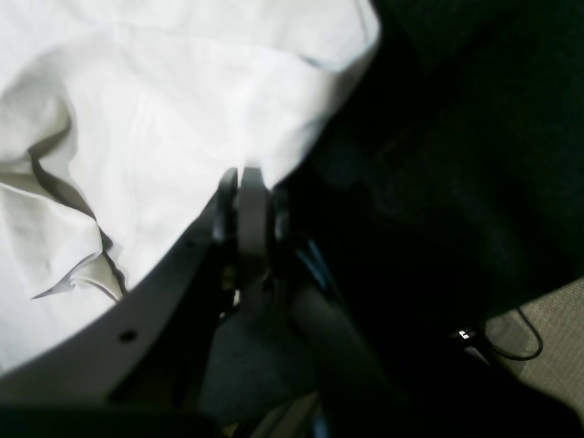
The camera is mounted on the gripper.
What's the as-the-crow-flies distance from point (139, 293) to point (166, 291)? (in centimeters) 0.5 centimeters.
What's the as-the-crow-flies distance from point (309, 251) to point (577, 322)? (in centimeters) 90.4 centimeters.
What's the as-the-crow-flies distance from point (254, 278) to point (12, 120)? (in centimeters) 17.0 centimeters.
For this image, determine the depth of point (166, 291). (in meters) 0.066 meters.
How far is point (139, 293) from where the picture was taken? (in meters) 0.065 meters.
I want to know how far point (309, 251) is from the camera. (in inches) 3.3 inches.
